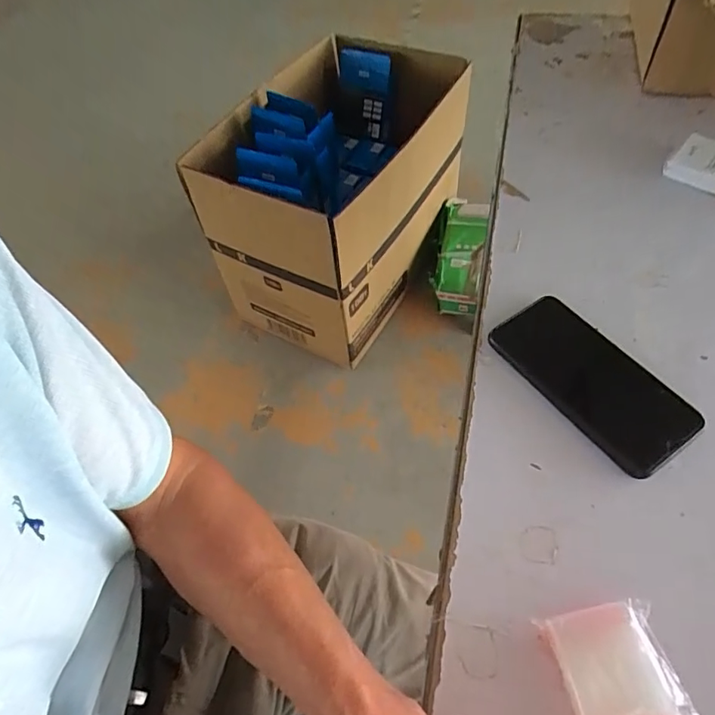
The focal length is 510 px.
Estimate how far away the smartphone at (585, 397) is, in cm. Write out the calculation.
Opposite edges: (520, 311), (675, 455)
Physical size parallel to the image plane ≈ 16.7 cm
Size in pixels = √((675 − 520)² + (455 − 311)²) = 212 px
Depth = focal length × physical size ÷ size in pixels = 510 × 16.7 ÷ 212 = 40.2 cm
